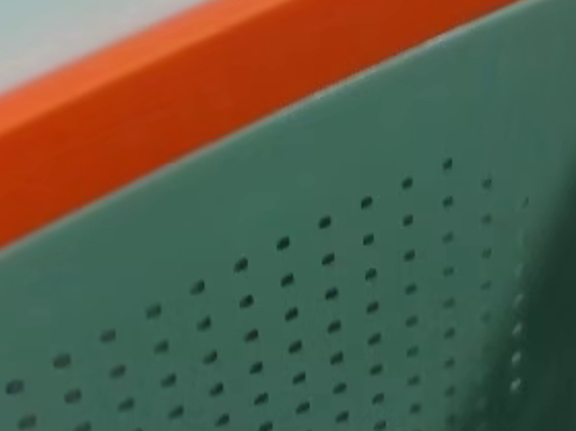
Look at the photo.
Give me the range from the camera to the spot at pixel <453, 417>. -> It's 0.316 m away.
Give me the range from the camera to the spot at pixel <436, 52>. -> It's 0.245 m away.
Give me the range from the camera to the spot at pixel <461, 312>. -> It's 0.294 m away.
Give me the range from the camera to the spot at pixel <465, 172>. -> It's 0.268 m away.
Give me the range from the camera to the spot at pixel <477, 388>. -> It's 0.315 m away.
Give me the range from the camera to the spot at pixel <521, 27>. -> It's 0.255 m away.
